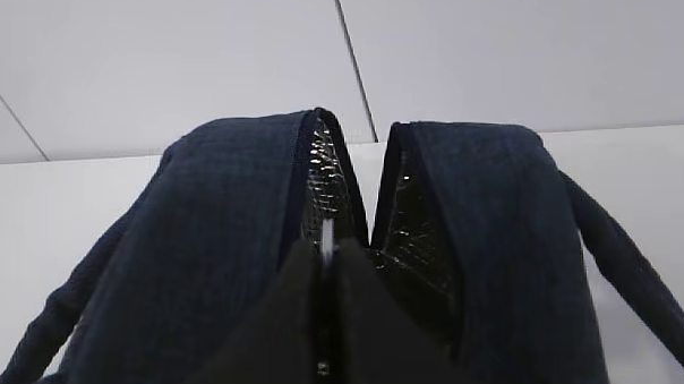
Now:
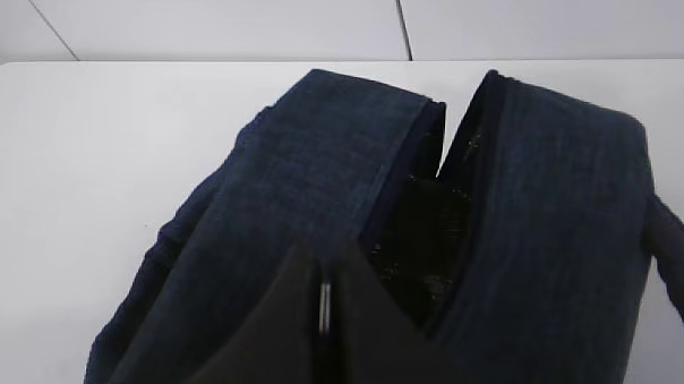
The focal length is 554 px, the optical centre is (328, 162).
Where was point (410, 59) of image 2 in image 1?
[376, 141]
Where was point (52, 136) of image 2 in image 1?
[16, 233]
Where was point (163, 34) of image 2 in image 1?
[136, 129]
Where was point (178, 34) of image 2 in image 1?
[150, 128]
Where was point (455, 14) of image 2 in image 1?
[413, 94]
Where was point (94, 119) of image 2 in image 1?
[61, 214]
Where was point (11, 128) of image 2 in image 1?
out of view
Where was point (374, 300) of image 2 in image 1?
on the gripper
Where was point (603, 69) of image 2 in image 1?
[555, 140]
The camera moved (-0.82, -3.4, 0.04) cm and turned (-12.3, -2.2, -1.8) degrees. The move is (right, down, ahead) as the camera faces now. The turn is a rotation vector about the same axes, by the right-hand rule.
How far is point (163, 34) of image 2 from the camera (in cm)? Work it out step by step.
Same point in image 1: (136, 129)
Lens distortion: small
Corrected for the turn = (136, 129) rotated by (12.3, 2.2, 1.8) degrees = (156, 1)
Disparity in y = 1 - 34 = -33 px
Pixels from centre = 1 - 162 = -161 px
Depth = (focal length * move down - pixels from centre * move ahead) / disparity = (554 * (-3.4) - (-161) * 0.04) / (-33) = (-1883.6 - (-6.44)) / (-33) = -1877.16 / (-33) = 56.9 cm
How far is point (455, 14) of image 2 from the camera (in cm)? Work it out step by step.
Same point in image 1: (413, 94)
Lens distortion: small
Corrected for the turn = (413, 94) rotated by (12.3, 2.2, 1.8) degrees = (444, -30)
Disparity in y = -30 - 14 = -44 px
Pixels from centre = -30 - 162 = -192 px
Depth = (focal length * move down - pixels from centre * move ahead) / disparity = (554 * (-3.4) - (-192) * 0.04) / (-44) = (-1883.6 - (-7.68)) / (-44) = -1875.92 / (-44) = 42.6 cm
